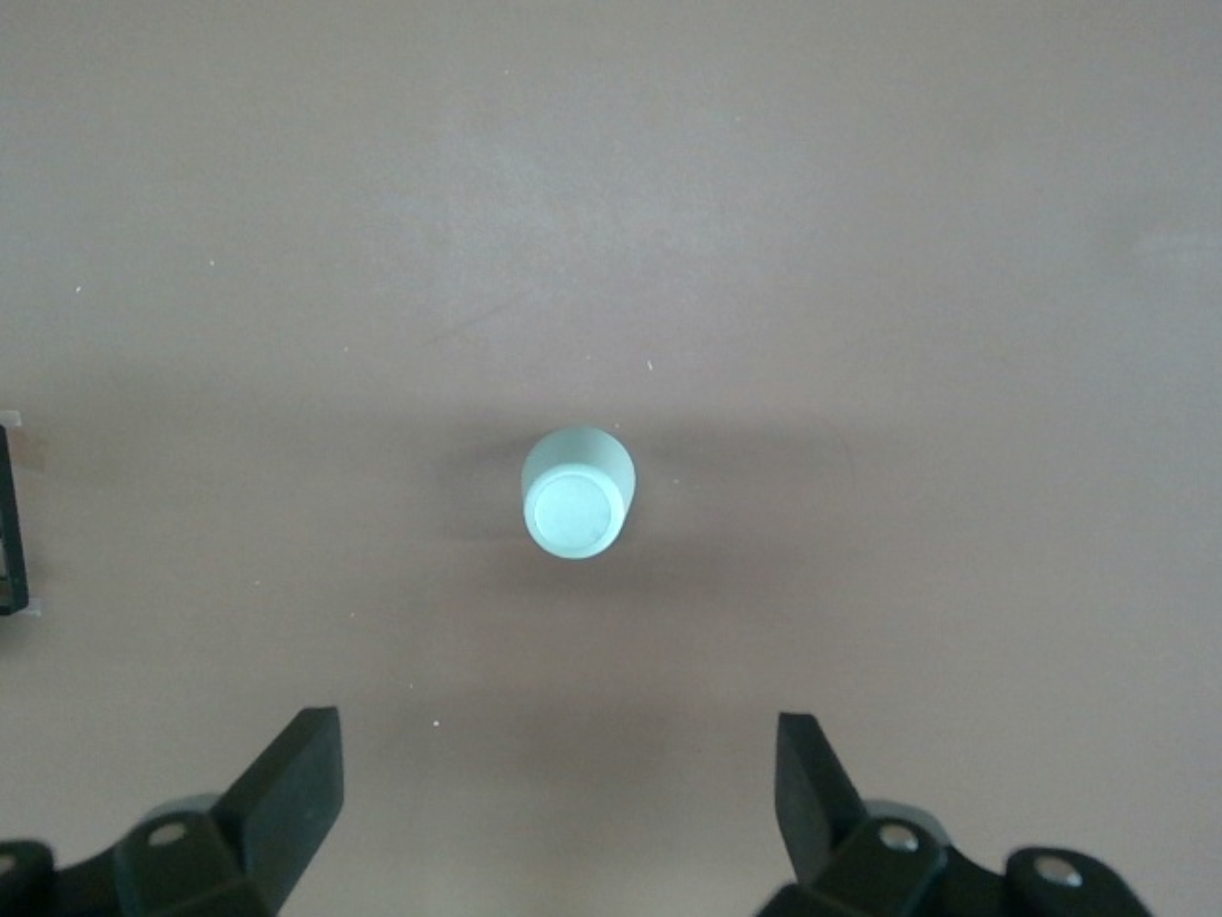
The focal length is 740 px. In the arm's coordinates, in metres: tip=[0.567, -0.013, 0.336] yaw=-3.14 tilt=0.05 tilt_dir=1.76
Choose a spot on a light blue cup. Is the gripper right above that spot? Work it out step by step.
Light blue cup: at (579, 476)
Where the gripper would land: (587, 493)
Gap right in the image ≈ -0.004 m
Gap up in the image ≈ 0.010 m
Image right, in the arm's axes = (cos(yaw), sin(yaw)) = (cos(-3.14), sin(-3.14)) = (-1.000, -0.002)
Image up, in the arm's axes = (-sin(yaw), cos(yaw)) = (0.002, -1.000)
Move = gap right · image right + gap up · image up = -0.004 · (-1.000, -0.002) + 0.010 · (0.002, -1.000) = (0.004, -0.010) m
Goal = tip + move = (0.567, -0.013) + (0.004, -0.010) = (0.571, -0.023) m
Length of the move = √(0.004² + (-0.010)²) = 0.011 m
Lined up (within 0.02 m)? 0.011 < 0.02, so yes
